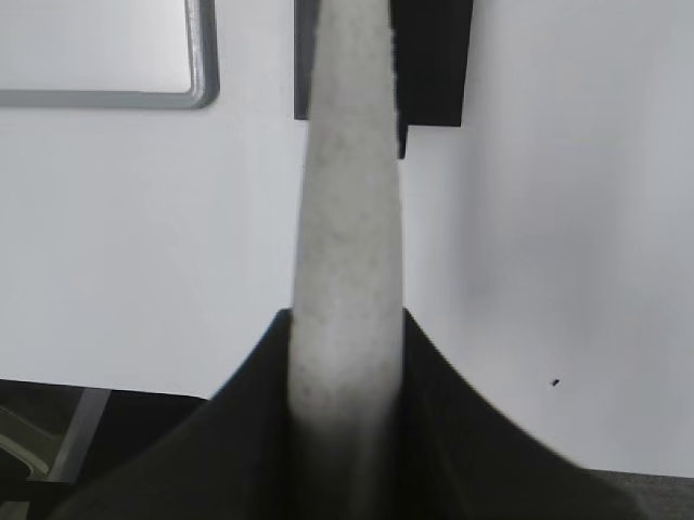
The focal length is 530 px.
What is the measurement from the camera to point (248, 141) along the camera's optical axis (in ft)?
0.848

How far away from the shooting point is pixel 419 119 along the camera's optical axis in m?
0.246

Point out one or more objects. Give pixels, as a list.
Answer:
- knife (347, 216)

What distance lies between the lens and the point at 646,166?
0.249 m

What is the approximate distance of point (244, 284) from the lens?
0.284 m

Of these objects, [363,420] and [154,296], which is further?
[154,296]

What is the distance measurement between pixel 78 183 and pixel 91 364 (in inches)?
4.19

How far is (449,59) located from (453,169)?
5.1cm

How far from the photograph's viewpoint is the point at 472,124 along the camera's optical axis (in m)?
0.248

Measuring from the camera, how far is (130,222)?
277mm

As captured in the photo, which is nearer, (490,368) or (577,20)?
(577,20)

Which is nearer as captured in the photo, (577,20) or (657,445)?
(577,20)

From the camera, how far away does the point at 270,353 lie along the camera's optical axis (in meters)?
0.100

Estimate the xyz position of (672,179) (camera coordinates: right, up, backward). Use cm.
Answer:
(15.1, 2.8, -25.0)

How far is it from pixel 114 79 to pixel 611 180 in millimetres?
237

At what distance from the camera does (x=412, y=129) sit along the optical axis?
251 millimetres

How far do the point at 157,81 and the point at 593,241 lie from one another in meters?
0.221

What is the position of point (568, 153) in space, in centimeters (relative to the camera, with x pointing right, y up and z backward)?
(10.2, 4.0, -24.9)
